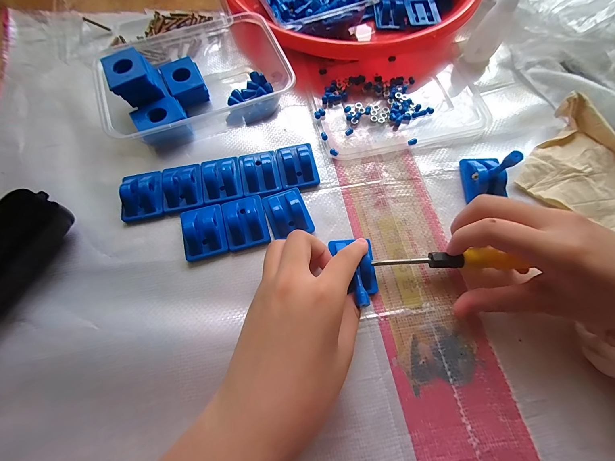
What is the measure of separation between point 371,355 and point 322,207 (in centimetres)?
12.2

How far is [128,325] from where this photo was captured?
0.193m

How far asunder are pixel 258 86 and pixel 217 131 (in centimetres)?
6.4

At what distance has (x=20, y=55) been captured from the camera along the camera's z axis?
0.303m

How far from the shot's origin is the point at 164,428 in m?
0.174

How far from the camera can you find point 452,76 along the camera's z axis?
28.2 centimetres

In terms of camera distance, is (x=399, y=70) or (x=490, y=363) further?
(x=399, y=70)

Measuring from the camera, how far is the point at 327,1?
0.948 ft

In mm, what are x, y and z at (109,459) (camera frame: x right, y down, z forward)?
(-127, 147, 168)

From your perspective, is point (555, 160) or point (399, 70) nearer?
point (555, 160)

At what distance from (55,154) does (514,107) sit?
1.485 ft

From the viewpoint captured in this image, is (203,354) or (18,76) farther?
(18,76)

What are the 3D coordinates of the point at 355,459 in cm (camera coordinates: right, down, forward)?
(3.0, 14.3, 16.3)

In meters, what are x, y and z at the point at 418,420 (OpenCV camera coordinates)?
(0.073, 0.125, 0.172)

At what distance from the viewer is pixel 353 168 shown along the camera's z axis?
0.244 metres

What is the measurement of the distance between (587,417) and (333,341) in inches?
7.29

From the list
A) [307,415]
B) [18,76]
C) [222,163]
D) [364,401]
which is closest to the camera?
[307,415]

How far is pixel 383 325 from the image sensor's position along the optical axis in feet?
0.636

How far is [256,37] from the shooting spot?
0.273 m

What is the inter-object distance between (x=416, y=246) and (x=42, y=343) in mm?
292

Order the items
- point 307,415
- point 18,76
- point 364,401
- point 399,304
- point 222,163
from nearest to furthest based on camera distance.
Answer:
point 307,415
point 364,401
point 399,304
point 222,163
point 18,76

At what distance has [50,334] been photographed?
19.2 cm

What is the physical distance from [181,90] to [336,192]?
182 mm
